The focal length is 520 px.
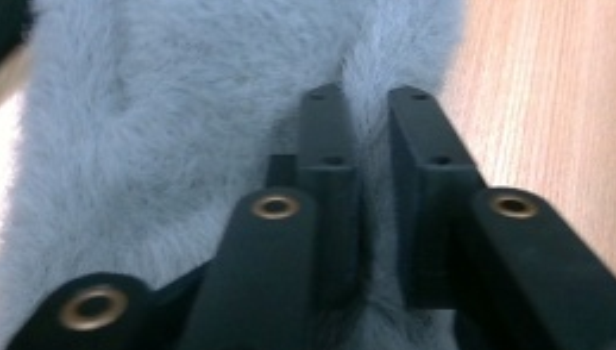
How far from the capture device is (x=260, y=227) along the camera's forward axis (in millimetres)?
72

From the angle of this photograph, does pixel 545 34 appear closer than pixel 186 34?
No

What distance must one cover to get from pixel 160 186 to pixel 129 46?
3.7cm

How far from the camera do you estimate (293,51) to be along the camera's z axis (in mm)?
126

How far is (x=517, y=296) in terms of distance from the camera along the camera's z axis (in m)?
0.059

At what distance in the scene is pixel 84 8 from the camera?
0.438 ft

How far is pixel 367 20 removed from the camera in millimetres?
128

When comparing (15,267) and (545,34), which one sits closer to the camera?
(15,267)

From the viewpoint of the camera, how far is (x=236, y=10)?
12.6 cm

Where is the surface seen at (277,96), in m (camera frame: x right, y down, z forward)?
(-0.007, -0.019, 0.123)

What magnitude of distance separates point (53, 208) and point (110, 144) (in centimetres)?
1.9

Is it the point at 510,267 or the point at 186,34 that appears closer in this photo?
the point at 510,267

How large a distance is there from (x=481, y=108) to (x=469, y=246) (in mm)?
109

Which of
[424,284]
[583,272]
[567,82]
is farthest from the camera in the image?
[567,82]

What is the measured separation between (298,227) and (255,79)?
0.061 metres

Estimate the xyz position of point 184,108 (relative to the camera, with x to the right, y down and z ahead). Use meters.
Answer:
(-0.029, -0.016, 0.122)

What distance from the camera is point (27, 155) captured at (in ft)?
0.427

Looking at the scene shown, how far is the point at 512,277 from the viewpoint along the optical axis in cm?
6.1

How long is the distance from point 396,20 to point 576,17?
10.2 centimetres

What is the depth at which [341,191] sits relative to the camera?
0.274ft

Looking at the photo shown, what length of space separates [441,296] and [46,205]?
0.290ft

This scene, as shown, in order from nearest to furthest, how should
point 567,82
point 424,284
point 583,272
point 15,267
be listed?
1. point 583,272
2. point 424,284
3. point 15,267
4. point 567,82

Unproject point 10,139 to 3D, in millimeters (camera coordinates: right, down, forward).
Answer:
(-82, -10, 145)
